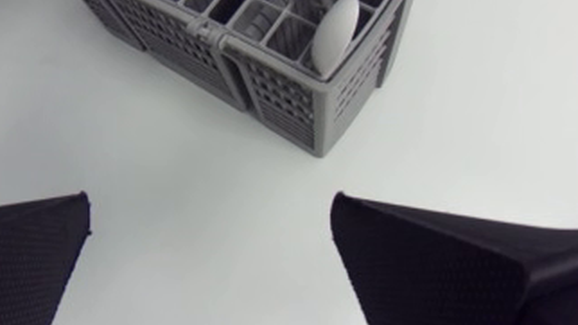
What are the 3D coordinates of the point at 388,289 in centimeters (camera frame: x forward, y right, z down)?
(9.2, 2.4, 3.0)

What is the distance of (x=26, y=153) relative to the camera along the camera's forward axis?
0.286m

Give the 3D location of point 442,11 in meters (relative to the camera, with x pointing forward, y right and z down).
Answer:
(0.288, 0.124, -0.111)

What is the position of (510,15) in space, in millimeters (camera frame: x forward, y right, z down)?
(283, 186, -109)

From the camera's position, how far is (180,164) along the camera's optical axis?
27.5 cm

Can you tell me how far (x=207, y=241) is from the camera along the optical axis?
260 mm

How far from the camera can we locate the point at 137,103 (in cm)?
28.8

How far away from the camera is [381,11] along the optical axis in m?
0.158

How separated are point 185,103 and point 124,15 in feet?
0.267

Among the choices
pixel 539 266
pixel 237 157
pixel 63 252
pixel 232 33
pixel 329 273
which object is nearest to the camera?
pixel 539 266

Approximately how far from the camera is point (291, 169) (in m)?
0.268

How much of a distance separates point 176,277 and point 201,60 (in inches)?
5.55

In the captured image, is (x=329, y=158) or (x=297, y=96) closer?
(x=297, y=96)

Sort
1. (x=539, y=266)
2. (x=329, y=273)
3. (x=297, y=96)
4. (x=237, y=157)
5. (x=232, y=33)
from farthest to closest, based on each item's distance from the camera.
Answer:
1. (x=237, y=157)
2. (x=329, y=273)
3. (x=297, y=96)
4. (x=232, y=33)
5. (x=539, y=266)

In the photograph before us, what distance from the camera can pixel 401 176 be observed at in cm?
26.1

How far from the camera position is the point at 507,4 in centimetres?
28.5

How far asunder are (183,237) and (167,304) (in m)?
0.047

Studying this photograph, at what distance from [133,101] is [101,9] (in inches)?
2.93

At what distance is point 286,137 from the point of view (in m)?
0.264

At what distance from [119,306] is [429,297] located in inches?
9.31

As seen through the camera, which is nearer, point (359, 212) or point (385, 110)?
point (359, 212)

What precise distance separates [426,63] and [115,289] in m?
0.269

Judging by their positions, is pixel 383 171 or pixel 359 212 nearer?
pixel 359 212
